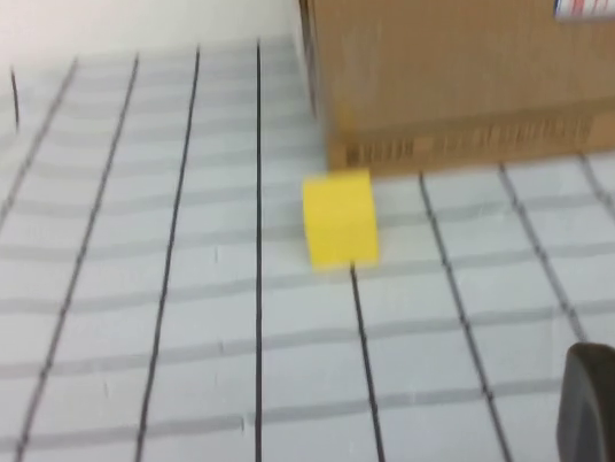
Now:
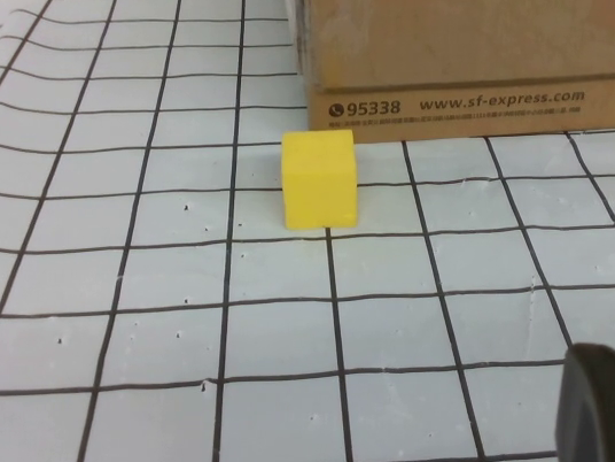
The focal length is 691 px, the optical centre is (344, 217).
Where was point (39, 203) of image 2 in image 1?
[79, 259]
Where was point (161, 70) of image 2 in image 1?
[185, 123]
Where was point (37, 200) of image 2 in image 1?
[77, 255]
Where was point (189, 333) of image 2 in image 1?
[226, 374]
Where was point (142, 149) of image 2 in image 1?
[172, 201]
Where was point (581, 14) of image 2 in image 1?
[581, 43]
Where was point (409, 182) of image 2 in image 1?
[427, 216]
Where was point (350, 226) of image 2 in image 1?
[373, 262]
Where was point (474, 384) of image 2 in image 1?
[502, 406]
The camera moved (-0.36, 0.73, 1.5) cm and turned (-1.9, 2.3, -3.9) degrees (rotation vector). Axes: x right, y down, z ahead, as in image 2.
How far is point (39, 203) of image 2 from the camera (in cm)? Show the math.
Same point in image 1: (79, 259)
Lens distortion: small
Corrected for the turn = (79, 259) rotated by (1.9, -2.3, 3.9) degrees = (45, 217)
Parallax in y = 217 - 203 = 14 px
Pixels from centre = 217 - 217 = 0 px
Depth = (focal length * move down - pixels from centre * move ahead) / parallax = (691 * 0.73 - 0 * 1.5) / 14 = (504.43 - 0) / 14 = 504.43 / 14 = 36.0 cm
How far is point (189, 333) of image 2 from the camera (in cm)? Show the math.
Same point in image 1: (226, 374)
Lens distortion: small
Corrected for the turn = (226, 374) rotated by (1.9, -2.3, 3.9) degrees = (188, 342)
Parallax in y = 342 - 333 = 9 px, too small to triangulate
Depth by eye: about 29.7 cm
